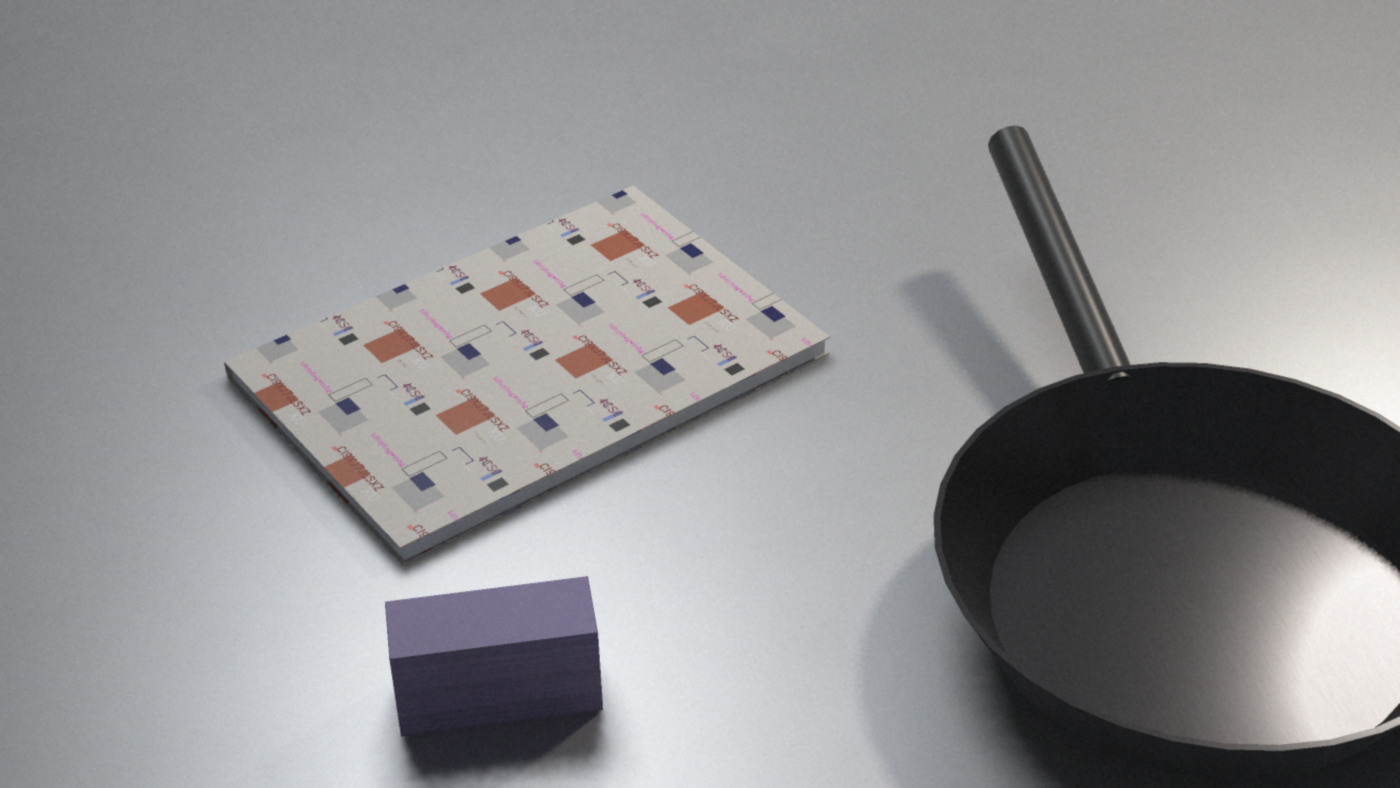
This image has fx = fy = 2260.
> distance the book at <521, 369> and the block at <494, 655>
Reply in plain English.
approx 0.225 m
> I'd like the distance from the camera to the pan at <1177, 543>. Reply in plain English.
Its depth is about 1.022 m.
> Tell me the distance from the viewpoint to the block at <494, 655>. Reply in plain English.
I'd estimate 0.924 m.
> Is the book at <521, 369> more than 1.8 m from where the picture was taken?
nope
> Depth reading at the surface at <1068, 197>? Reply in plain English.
About 1.241 m from the camera.
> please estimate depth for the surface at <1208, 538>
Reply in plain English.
About 1.024 m.
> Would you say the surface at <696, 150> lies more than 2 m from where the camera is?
nope
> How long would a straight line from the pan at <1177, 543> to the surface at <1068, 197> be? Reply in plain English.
I get 0.281 m.
